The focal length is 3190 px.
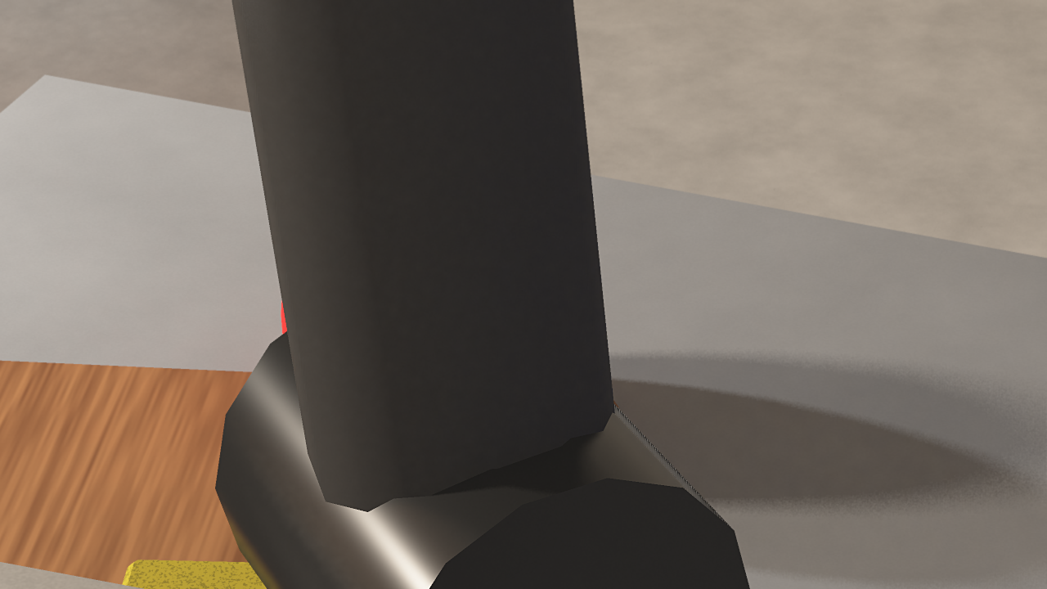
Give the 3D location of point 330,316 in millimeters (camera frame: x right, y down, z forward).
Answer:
(-36, 4, 599)

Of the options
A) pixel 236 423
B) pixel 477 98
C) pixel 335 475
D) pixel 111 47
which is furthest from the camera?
pixel 111 47

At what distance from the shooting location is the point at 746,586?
2.092 ft

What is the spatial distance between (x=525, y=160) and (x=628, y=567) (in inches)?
3.52

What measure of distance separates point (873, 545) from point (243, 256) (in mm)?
248

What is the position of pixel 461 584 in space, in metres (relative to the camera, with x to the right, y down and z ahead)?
(-0.012, 0.055, 0.604)

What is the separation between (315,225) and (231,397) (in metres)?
0.367

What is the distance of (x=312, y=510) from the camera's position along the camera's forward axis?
63.6cm

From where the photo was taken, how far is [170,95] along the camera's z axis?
98.08 inches

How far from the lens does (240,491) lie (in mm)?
666

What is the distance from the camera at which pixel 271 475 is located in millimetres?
651

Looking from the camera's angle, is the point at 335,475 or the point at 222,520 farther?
the point at 222,520

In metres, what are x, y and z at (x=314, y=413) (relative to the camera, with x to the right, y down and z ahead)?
(-0.041, 0.023, 0.621)

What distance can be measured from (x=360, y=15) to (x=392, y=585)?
117 millimetres

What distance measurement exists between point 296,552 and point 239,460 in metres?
0.032

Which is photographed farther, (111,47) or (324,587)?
(111,47)

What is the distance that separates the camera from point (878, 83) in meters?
2.475

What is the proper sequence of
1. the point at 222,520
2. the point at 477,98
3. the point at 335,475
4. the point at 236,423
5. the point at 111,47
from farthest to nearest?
the point at 111,47
the point at 222,520
the point at 236,423
the point at 335,475
the point at 477,98

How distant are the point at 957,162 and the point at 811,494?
1.494 metres

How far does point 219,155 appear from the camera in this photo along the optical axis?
107.8 cm

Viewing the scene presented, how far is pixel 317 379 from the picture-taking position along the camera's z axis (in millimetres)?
614

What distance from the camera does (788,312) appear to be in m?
0.982
